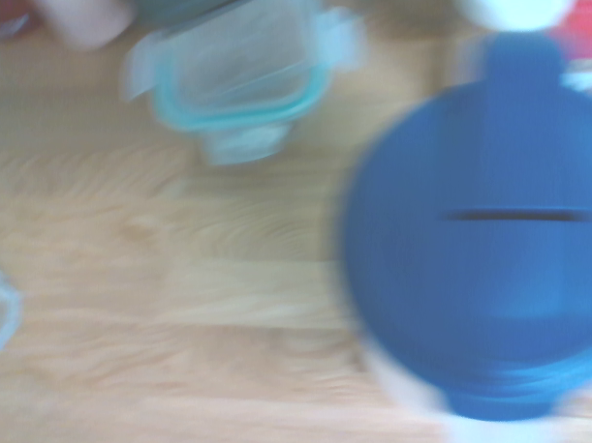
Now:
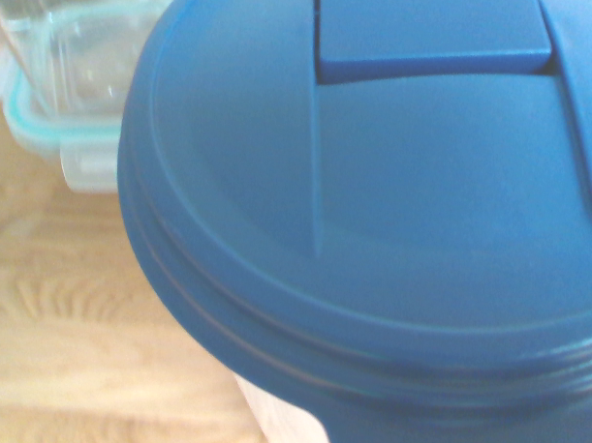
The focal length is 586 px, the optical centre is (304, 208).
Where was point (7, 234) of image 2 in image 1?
[162, 196]
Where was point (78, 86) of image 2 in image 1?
[203, 75]
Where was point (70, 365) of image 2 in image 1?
[226, 294]
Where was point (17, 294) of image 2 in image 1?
[179, 243]
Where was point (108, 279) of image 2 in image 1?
[243, 228]
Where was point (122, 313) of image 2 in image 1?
[258, 254]
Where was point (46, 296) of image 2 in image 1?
[200, 243]
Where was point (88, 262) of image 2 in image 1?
[226, 216]
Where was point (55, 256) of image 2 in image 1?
[201, 212]
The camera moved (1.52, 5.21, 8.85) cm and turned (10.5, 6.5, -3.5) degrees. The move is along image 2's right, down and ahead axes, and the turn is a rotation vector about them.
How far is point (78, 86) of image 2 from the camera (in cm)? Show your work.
In image 1: (203, 75)
Lens distortion: small
With the camera's turn undone = (203, 75) rotated by (-10.5, -6.5, 3.5) degrees = (141, 175)
Parallax in y = 175 − 86 = 89 px
Pixels from centre = 175 − 208 = -33 px
Depth = (focal length × move down − pixels from centre × move ahead) / parallax = (586 × 5.21 − (-33) × 8.85) / 89 = (3053.06 − (-292.05)) / 89 = 3345.11 / 89 = 37.6 cm
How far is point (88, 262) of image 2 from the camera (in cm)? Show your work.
In image 1: (226, 216)
Lens distortion: small
With the camera's turn undone = (226, 216) rotated by (-10.5, -6.5, 3.5) degrees = (151, 319)
Parallax in x = 151 − 88 = 63 px
Pixels from centre = 151 − 304 = -153 px
Depth = (focal length × move right − pixels from centre × move ahead) / parallax = (586 × 1.52 − (-153) × 8.85) / 63 = (890.72 − (-1354.05)) / 63 = 2244.77 / 63 = 35.6 cm
